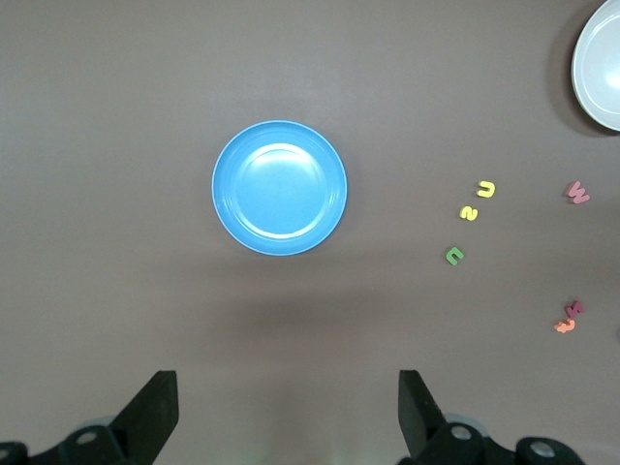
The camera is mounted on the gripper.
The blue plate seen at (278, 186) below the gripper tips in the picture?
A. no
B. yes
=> A
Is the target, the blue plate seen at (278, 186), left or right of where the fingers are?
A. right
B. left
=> B
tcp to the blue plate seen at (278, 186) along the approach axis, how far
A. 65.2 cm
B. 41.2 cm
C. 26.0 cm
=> B
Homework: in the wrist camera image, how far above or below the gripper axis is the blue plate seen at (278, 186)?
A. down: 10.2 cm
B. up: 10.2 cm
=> B
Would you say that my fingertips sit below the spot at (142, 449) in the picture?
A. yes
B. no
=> B
